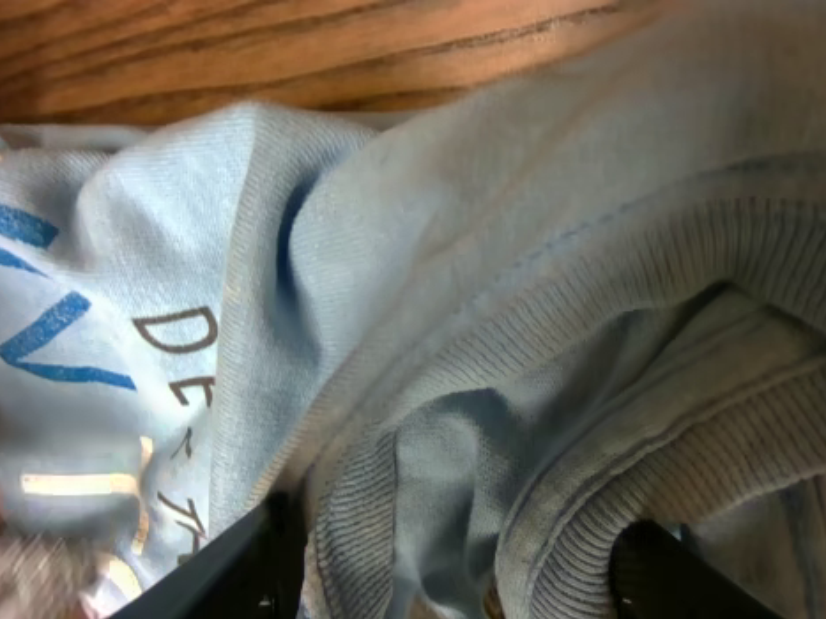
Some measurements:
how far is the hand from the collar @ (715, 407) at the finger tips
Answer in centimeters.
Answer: 4.6 cm.
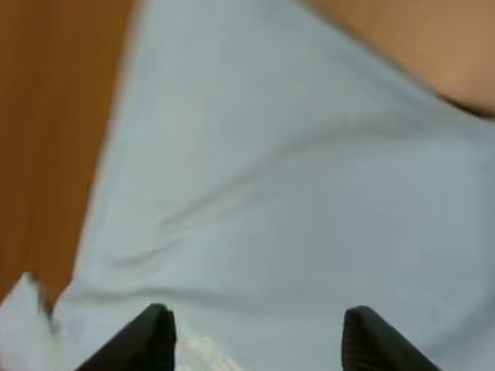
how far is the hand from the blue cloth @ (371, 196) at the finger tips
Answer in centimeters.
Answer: 15.4 cm.
